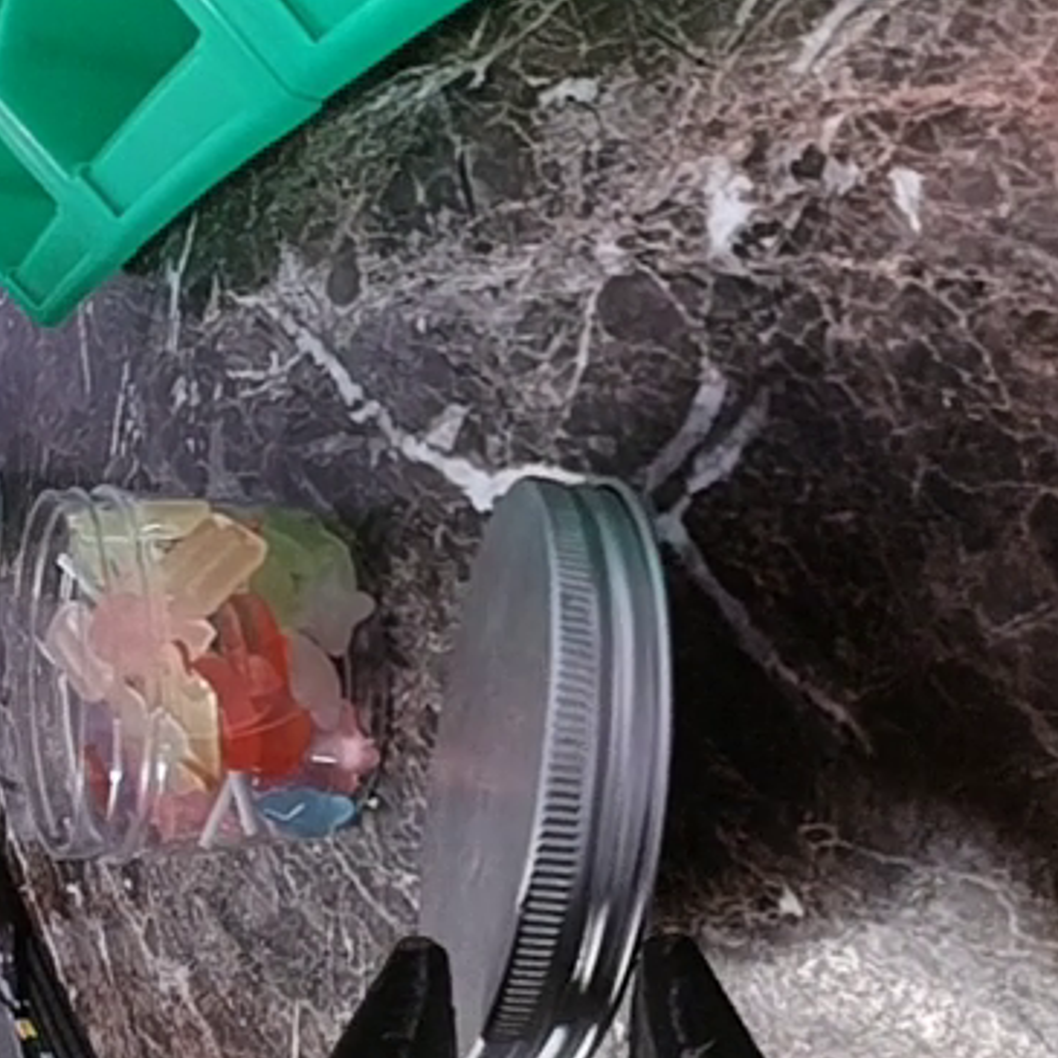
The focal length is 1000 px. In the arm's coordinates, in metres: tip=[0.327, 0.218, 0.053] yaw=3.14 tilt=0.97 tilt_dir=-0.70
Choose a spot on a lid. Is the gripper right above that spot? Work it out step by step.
Lid: pixel (552, 763)
Where the gripper would land: (541, 979)
Gap right in the picture ~ 0.005 m
Gap up in the picture ~ 0.024 m
Picture right, in the arm's axes = (cos(yaw), sin(yaw)) = (cos(3.14), sin(3.14)) = (-1.000, 0.002)
Picture up, in the arm's axes = (-sin(yaw), cos(yaw)) = (-0.002, -1.000)
Move = gap right * picture right + gap up * picture up = 0.005 * (-1.000, 0.002) + 0.024 * (-0.002, -1.000) = (-0.005, -0.024) m
Target = tip + move = (0.327, 0.218) + (-0.005, -0.024) = (0.322, 0.194) m
Distance to move = sqrt((-0.005)**2 + (-0.024)**2) = 0.025 m
Lined up (within 0.02 m)? 0.025 >= 0.02, so no
